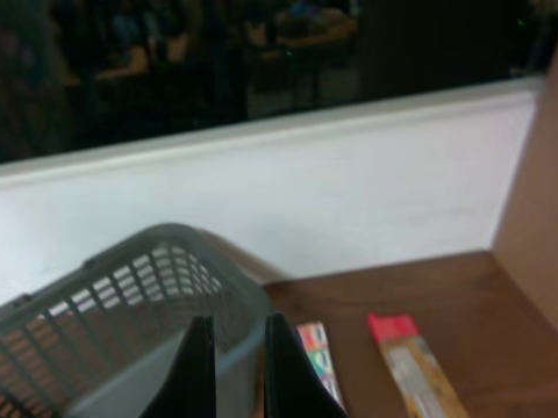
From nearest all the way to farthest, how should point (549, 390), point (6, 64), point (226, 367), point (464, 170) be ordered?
point (226, 367), point (6, 64), point (549, 390), point (464, 170)

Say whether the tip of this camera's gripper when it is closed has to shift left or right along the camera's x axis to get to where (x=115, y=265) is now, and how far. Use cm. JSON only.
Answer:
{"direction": "left", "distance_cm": 26.0}

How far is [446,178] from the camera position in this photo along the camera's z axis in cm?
77.7

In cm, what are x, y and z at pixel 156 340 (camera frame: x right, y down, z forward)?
(-23.8, 25.5, 71.0)

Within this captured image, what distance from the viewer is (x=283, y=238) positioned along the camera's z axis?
808mm

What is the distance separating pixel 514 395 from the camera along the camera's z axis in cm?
65.3

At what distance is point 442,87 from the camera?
0.676 m

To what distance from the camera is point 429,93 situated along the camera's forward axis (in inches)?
26.89

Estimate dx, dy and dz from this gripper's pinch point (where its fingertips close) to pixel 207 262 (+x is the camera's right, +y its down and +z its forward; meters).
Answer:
(-0.105, 0.051, 0.497)

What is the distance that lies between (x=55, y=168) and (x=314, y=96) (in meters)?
0.474

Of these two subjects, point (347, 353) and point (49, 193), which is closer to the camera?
point (49, 193)

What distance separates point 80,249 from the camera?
74.1 cm

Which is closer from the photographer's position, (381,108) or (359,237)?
(381,108)

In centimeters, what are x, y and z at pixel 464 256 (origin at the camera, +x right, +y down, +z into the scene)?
(42.2, 10.8, 90.5)

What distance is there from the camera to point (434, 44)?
2.064ft

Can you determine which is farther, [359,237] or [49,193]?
[359,237]

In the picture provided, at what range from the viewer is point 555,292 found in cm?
73.7

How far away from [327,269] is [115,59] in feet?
2.005

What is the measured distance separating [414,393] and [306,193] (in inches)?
15.23

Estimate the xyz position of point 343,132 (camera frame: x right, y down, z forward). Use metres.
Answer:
(0.112, -0.135, 0.681)

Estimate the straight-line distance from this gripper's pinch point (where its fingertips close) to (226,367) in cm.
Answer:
36.7

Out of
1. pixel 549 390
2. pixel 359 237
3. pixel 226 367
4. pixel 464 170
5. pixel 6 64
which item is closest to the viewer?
pixel 226 367

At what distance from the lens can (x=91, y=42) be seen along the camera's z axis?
0.558 meters

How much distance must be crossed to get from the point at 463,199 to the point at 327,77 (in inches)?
15.82

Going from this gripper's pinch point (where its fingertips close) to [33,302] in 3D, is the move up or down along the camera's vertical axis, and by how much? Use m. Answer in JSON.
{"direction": "down", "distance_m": 0.105}

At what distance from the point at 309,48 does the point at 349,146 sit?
18.9 cm

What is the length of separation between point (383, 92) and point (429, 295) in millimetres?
437
